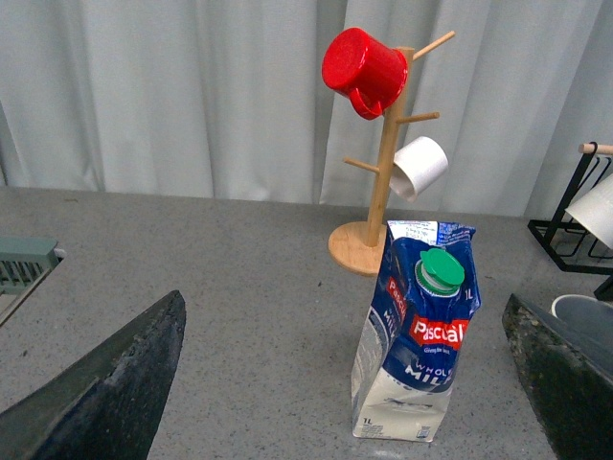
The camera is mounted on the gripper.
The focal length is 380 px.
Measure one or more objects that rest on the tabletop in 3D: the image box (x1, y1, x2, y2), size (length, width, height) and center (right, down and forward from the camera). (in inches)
- blue milk carton: [352, 221, 481, 442]; [3.2, 2.7, 7.8]; [3.2, 4.0, 12.1] in

